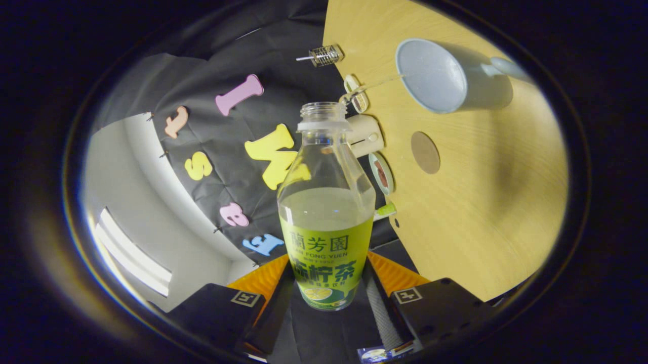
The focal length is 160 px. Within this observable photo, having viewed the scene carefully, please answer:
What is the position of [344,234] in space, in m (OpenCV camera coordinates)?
(0.008, 0.030, 0.082)

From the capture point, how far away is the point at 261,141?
0.795 metres

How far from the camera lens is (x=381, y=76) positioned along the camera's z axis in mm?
309

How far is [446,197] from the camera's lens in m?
0.284

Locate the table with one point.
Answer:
(486, 213)

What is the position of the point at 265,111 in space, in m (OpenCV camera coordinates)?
(-0.322, -0.431, 0.699)

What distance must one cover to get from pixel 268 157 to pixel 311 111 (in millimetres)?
838

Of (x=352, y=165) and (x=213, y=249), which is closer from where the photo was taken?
(x=352, y=165)

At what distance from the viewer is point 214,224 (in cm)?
114.1

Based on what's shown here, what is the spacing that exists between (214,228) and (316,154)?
1.594 metres

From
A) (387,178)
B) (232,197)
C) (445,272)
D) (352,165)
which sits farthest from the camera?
(232,197)

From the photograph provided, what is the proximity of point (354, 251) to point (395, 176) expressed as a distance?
0.611 m

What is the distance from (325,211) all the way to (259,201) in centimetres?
103.9

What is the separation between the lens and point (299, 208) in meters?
0.082

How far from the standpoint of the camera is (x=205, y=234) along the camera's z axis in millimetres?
1255

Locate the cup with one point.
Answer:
[445, 76]

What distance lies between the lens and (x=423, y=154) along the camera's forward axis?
1.075ft

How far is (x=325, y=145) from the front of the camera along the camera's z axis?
0.293 ft

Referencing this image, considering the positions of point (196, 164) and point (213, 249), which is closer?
point (196, 164)

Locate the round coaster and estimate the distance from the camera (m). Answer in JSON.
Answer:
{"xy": [425, 152], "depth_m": 0.314}
